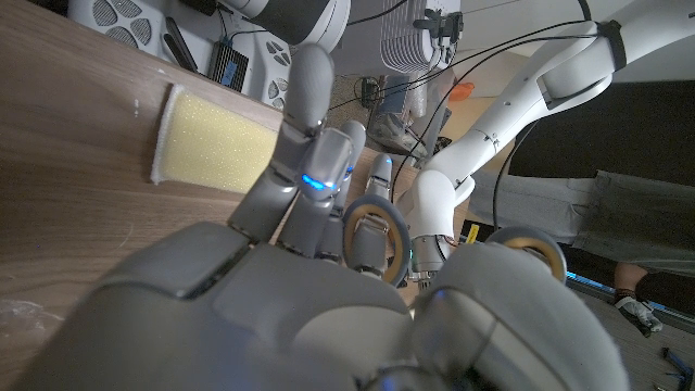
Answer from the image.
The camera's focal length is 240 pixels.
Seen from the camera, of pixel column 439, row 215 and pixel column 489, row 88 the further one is pixel column 489, row 88.
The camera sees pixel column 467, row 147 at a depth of 16.1 in.
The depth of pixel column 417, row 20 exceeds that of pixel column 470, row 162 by 17.8 in.
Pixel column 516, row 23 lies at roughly 45.7 in from the camera.
